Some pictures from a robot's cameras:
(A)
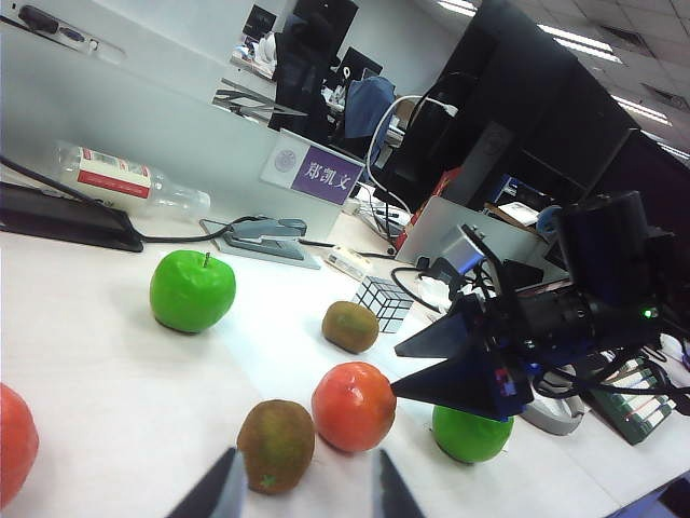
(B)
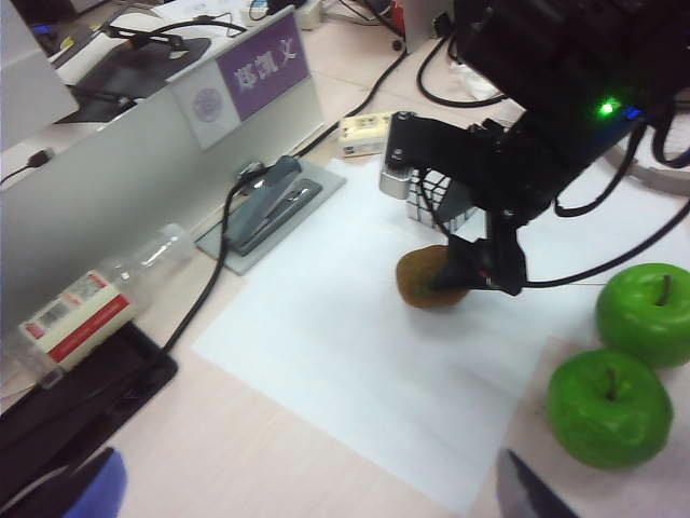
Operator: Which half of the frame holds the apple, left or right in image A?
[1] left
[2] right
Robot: [1] left
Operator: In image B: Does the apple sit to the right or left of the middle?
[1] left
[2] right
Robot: [2] right
